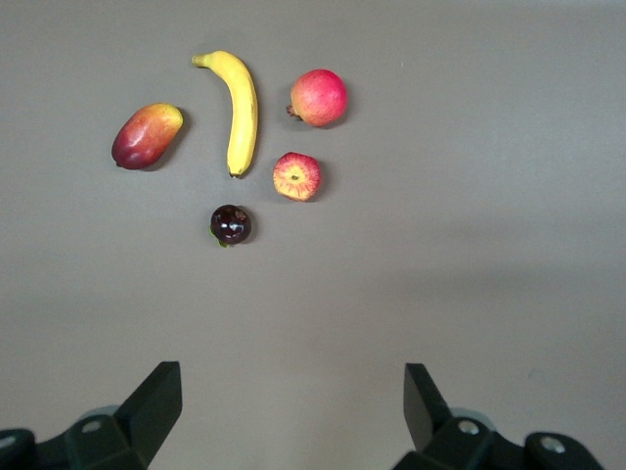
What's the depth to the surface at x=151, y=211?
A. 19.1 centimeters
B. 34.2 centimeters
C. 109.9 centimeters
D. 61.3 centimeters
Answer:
D.
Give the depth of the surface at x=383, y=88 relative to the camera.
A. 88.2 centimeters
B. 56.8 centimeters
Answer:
B.
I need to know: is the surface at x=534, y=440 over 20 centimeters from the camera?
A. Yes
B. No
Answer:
B.
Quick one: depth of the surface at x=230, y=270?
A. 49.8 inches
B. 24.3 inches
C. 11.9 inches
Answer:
B.
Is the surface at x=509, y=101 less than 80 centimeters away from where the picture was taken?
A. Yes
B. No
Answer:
A.
